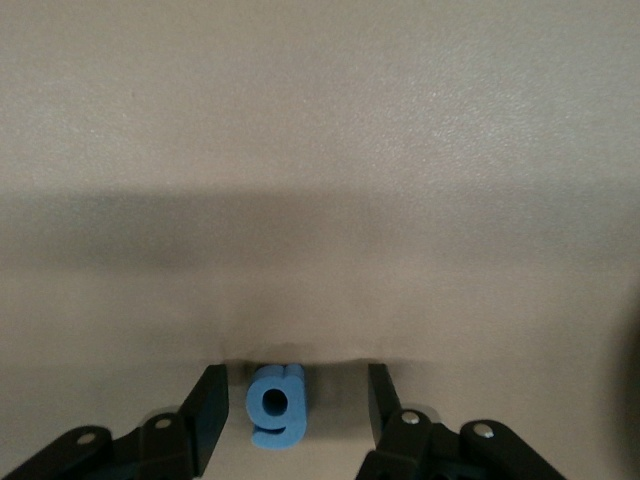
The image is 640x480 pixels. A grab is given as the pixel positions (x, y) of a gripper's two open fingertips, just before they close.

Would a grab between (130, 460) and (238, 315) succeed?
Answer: No

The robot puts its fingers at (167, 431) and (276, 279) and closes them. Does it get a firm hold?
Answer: No

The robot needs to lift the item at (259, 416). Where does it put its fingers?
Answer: [[225, 401], [333, 399]]

